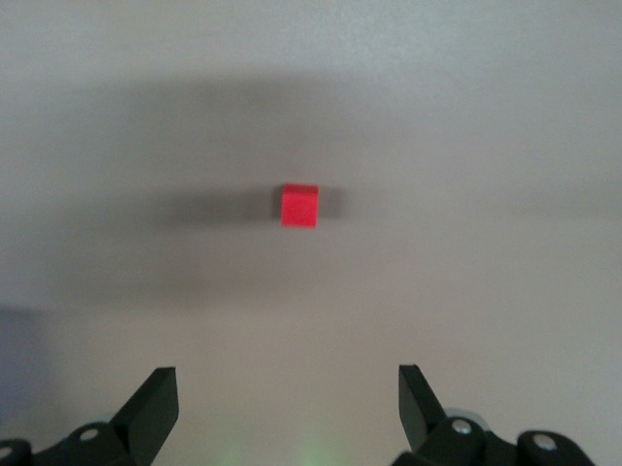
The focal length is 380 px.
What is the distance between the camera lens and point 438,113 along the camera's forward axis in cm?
36.3

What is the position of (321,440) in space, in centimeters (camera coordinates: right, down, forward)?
(1.2, 31.1, 56.4)

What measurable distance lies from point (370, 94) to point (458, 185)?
13.3 centimetres

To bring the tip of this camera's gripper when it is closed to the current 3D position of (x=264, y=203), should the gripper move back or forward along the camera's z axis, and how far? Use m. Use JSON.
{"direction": "forward", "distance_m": 0.243}

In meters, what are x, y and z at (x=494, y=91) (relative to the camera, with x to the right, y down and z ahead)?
(0.172, -0.136, 0.355)

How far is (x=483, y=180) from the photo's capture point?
1.283 ft

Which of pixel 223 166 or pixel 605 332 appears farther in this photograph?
pixel 605 332

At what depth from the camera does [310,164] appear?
15.27 inches

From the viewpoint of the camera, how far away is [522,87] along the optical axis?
0.352 metres

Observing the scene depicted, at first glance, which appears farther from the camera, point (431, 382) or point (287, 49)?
point (431, 382)

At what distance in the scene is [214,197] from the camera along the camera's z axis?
40.5 centimetres

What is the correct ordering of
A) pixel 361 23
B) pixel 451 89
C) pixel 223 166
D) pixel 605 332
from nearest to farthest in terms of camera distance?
pixel 361 23
pixel 451 89
pixel 223 166
pixel 605 332

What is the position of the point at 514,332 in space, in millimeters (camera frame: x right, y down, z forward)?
(255, 124, 473)

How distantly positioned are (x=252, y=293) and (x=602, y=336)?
1.462 feet

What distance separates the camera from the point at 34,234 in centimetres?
42.6

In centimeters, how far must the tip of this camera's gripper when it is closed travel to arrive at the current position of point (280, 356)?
34.9

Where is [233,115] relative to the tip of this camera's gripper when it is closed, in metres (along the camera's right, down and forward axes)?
(-0.067, -0.177, 0.204)

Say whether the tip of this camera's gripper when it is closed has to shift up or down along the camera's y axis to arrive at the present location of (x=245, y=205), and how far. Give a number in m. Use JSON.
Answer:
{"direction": "up", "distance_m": 0.091}

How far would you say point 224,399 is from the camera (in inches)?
20.93

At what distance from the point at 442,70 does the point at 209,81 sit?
0.719ft

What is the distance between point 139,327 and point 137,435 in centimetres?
40.6

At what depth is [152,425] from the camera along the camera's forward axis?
0.125 m

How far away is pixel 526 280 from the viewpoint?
17.36 inches

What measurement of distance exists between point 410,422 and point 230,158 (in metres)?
0.316

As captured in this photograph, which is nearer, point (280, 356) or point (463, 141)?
point (463, 141)

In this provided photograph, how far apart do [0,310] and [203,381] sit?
0.270 meters

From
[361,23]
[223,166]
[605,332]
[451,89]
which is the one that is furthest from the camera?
[605,332]
